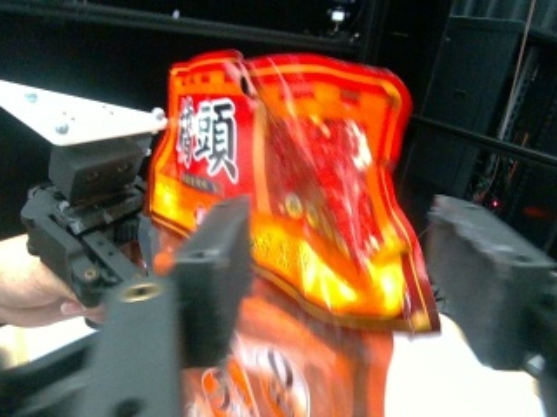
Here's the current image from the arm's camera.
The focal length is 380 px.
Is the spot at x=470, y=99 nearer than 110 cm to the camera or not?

no

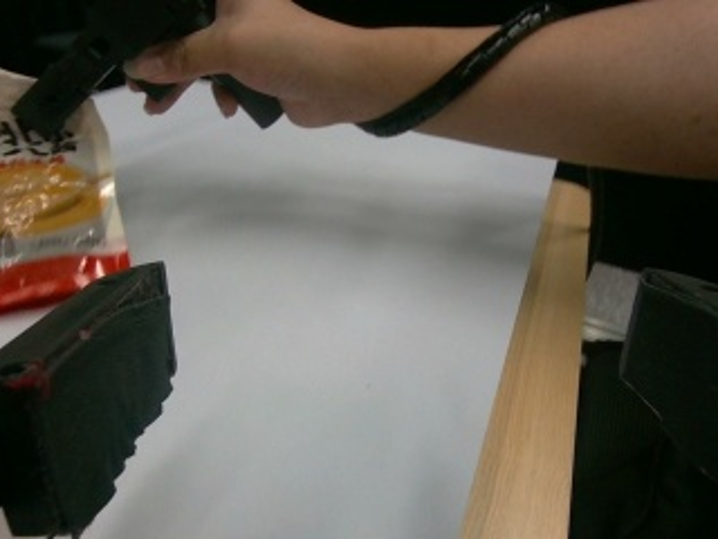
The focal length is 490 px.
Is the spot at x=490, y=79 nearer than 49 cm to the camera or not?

yes

